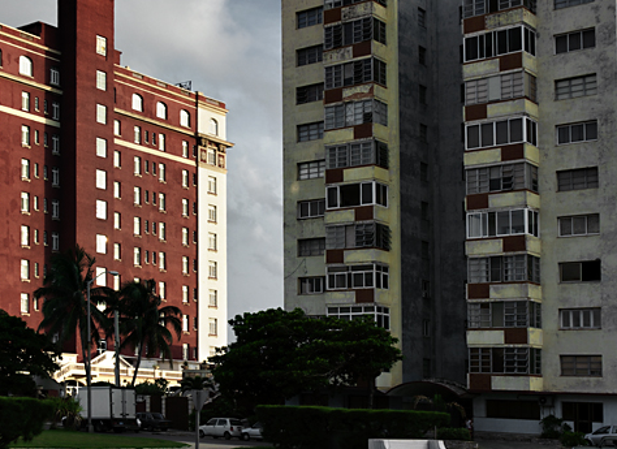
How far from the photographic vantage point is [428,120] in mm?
75328

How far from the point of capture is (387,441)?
96.2 feet

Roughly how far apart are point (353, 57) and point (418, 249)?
14.7 metres

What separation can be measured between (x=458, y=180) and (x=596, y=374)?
18.4 m

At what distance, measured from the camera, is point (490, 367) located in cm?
6447

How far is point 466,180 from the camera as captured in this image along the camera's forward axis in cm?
6745

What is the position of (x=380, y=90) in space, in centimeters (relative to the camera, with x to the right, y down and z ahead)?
(508, -940, 6955)

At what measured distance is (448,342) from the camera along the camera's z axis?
72.5 metres

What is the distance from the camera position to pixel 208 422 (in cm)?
6353

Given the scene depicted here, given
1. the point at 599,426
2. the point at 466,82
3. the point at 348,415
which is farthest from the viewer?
the point at 466,82

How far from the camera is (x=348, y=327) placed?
5832 centimetres

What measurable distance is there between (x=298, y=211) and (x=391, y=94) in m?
10.8

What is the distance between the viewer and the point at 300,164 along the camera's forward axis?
73098 mm

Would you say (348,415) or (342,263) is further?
(342,263)

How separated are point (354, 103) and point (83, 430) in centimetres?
2876

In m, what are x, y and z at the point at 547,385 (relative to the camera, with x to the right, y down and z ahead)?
(15.50, 10.47, 63.54)

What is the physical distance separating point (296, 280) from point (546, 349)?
18.5 m

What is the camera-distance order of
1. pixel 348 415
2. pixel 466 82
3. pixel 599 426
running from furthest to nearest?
1. pixel 466 82
2. pixel 599 426
3. pixel 348 415

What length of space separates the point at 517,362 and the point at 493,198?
35.8 ft

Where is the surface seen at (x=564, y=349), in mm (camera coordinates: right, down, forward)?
(16596, 8111, 63633)

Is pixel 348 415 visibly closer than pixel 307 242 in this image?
Yes

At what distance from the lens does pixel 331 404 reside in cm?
6925
